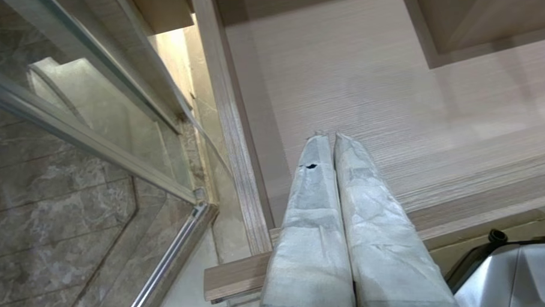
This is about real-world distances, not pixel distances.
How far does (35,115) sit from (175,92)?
35.6 centimetres

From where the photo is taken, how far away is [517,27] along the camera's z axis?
1.427ft

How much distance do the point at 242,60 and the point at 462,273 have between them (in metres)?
0.352

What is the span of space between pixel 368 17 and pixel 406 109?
12.6 centimetres

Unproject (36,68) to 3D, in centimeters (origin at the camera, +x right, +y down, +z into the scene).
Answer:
(-16.9, -6.1, 28.5)

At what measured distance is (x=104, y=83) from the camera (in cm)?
41.9

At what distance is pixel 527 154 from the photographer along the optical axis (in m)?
0.415

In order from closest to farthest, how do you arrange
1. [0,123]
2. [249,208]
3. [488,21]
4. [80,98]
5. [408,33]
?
[249,208] < [80,98] < [488,21] < [408,33] < [0,123]

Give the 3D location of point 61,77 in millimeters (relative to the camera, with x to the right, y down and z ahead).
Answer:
(-170, -61, 319)

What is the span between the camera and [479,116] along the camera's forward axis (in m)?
0.430

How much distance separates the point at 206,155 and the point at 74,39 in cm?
33.5

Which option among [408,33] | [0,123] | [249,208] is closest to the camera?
[249,208]

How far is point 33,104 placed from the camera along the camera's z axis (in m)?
0.258

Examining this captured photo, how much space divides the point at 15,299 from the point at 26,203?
0.154 metres

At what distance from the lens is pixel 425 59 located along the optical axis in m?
0.450

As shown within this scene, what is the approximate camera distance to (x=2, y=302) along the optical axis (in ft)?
2.041

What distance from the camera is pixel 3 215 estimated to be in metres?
0.665

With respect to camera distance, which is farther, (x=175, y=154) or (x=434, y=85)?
(x=175, y=154)

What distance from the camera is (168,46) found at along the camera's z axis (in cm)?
59.9

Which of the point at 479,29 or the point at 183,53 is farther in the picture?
the point at 183,53

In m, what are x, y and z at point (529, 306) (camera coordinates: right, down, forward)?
(0.275, 0.164, 0.385)

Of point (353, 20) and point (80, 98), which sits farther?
point (353, 20)

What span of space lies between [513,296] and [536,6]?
315mm
